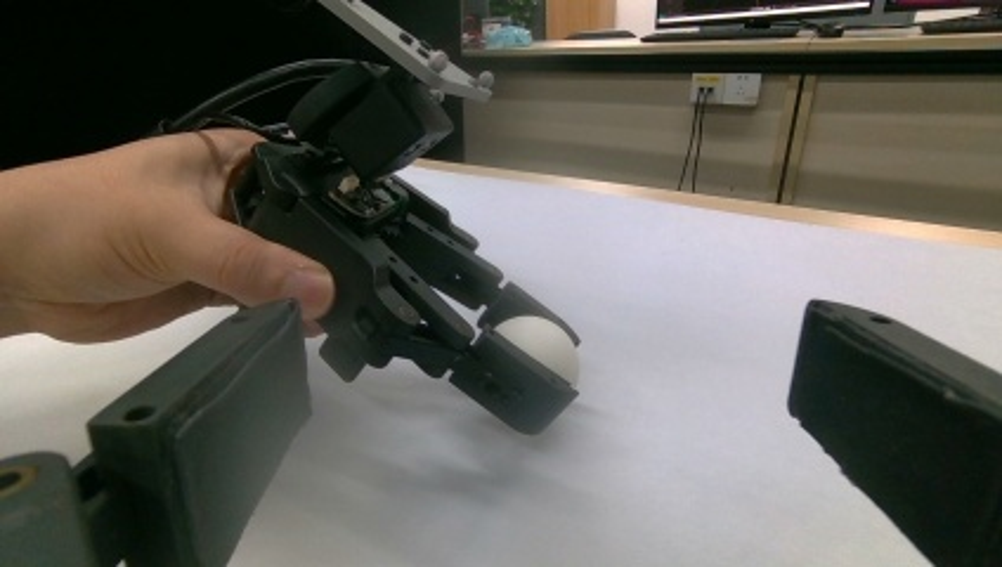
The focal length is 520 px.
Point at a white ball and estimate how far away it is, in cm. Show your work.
Location: (532, 334)
Edges: (513, 319), (577, 363)
Span in pixels = √((577 − 513)² + (363 − 319)²) = 78 px
True span ≈ 2.9 cm
Depth = focal length × true span ÷ span in pixels = 520 × 2.9 ÷ 78 = 19.3 cm
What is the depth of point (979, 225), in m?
1.24
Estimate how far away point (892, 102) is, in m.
1.26
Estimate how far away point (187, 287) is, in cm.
20.8
